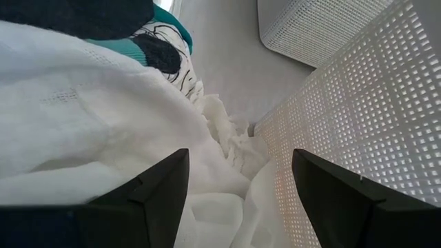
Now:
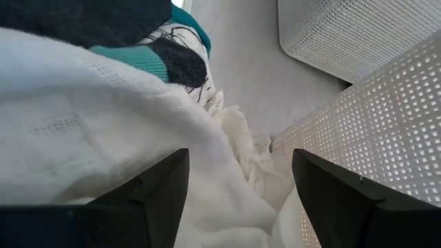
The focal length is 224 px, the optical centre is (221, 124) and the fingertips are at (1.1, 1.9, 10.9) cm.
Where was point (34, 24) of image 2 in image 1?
[34, 22]
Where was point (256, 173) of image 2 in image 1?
[235, 152]
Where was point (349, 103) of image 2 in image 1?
[311, 85]
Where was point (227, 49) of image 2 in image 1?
[209, 44]
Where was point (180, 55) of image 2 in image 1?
[156, 46]
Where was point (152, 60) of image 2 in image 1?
[133, 49]
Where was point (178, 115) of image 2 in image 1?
[156, 91]
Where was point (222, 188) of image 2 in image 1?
[201, 163]
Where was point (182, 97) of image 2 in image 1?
[158, 76]
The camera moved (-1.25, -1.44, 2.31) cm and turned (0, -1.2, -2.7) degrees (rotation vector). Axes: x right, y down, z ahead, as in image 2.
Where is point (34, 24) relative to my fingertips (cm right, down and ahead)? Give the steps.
Match in image 1: (34, 22)
Lens distortion: small
With the camera's turn undone = (34, 22) rotated by (0, 1.2, 2.7) degrees = (47, 15)
Disparity in x = 47 - 34 = 13 px
Pixels from centre = 47 - 221 = -174 px
Depth = (focal length * move right - pixels from centre * move ahead) / disparity = (224 * (-1.25) - (-174) * 2.31) / 13 = (-280 - (-401.94)) / 13 = 121.94 / 13 = 9.4 cm
Right of the camera = (x - centre x) * depth / focal length = (34 - 221) * 9.4 / 224 = -7.8 cm
Down from the camera = (y - centre y) * depth / focal length = (24 - 124) * 9.4 / 224 = -4.2 cm
Offset = (right, down, depth) - fingertips = (-7.8, -4.2, 9.4) - (1.1, 1.9, 10.9) = (-8.9, -6.1, -1.5) cm
Between the fingers? no
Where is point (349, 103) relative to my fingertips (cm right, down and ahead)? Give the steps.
Match in image 1: (311, 85)
Lens distortion: small
With the camera's turn undone = (311, 85) rotated by (0, 1.2, 2.7) degrees = (318, 89)
Disparity in x = 318 - 349 = -31 px
Pixels from centre = 318 - 221 = 97 px
Depth = (focal length * move right - pixels from centre * move ahead) / disparity = (224 * (-1.25) - 97 * 2.31) / (-31) = (-280 - 224.07) / (-31) = -504.07 / (-31) = 16.3 cm
Right of the camera = (x - centre x) * depth / focal length = (349 - 221) * 16.3 / 224 = 9.3 cm
Down from the camera = (y - centre y) * depth / focal length = (103 - 124) * 16.3 / 224 = -1.5 cm
Offset = (right, down, depth) - fingertips = (9.3, -1.5, 16.3) - (1.1, 1.9, 10.9) = (8.2, -3.4, 5.4) cm
Between the fingers? no
